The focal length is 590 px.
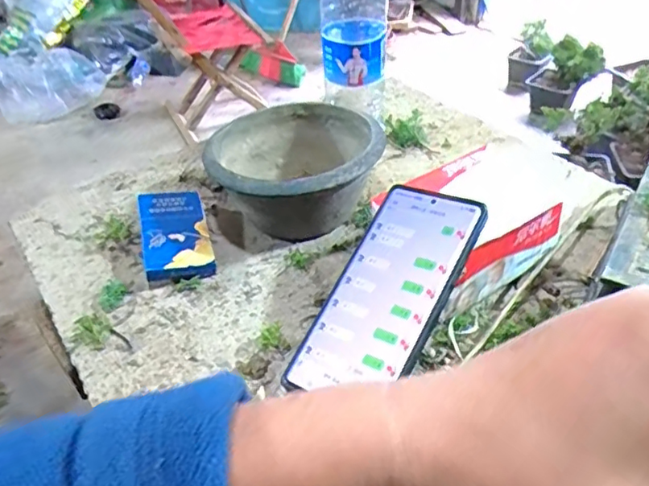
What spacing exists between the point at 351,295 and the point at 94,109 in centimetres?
165.2

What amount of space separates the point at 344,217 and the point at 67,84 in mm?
1638

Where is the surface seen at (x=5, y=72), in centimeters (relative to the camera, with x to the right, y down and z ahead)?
(-99.0, -52.8, 182.3)

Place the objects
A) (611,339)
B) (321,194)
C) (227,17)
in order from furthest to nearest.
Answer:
(227,17)
(321,194)
(611,339)

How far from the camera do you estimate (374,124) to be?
508mm

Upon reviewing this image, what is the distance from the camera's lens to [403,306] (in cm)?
37.8

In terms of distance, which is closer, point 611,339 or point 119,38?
point 611,339

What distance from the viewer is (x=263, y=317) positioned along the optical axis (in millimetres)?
452

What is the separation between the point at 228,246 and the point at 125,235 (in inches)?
3.63

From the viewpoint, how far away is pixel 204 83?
5.807 ft

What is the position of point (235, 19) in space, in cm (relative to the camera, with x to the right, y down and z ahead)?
(-25.9, -65.0, 171.0)

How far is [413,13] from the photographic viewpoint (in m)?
2.263

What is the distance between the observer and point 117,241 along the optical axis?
518 millimetres

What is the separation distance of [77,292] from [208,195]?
150 millimetres

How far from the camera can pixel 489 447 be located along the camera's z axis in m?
0.158

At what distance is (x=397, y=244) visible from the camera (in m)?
0.402

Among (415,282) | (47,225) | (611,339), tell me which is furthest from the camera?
(47,225)

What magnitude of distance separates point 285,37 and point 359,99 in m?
1.279

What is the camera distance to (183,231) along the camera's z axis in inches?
19.71

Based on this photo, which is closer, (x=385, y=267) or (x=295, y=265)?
(x=385, y=267)

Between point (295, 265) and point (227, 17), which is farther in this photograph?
point (227, 17)

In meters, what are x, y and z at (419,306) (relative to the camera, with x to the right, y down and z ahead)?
(0.060, 0.041, 0.373)

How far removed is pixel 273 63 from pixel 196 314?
1.606m
